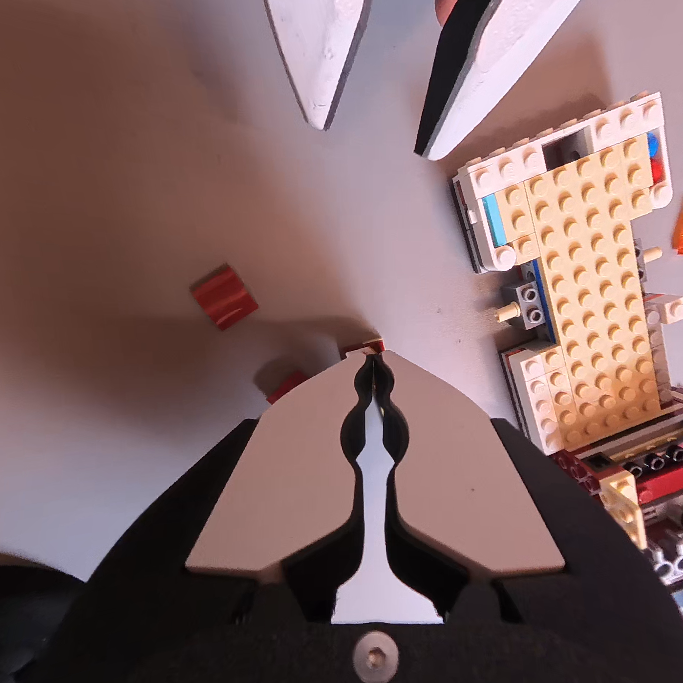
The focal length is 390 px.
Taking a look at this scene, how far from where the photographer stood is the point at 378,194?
0.144 m

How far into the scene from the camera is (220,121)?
0.460 feet

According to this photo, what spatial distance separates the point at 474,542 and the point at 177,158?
14.4cm

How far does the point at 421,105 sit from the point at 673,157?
0.096 metres

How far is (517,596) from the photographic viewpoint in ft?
0.177

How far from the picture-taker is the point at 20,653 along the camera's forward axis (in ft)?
0.493

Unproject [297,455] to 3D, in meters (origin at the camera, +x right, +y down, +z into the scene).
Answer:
(-0.009, 0.025, 0.085)

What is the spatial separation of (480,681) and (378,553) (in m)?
0.139

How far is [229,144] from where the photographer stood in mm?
141

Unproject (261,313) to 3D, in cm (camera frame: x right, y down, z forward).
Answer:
(-2.9, -0.9, 15.1)

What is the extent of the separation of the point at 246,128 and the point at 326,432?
106mm

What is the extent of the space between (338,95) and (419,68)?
0.070 metres

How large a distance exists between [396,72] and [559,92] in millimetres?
57

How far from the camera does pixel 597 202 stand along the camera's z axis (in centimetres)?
12.6

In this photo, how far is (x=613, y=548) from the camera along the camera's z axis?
0.194 feet

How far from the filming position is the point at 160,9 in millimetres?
135

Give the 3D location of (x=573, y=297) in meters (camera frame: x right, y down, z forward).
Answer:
(0.081, -0.014, 0.132)

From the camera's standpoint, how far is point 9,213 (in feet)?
0.472
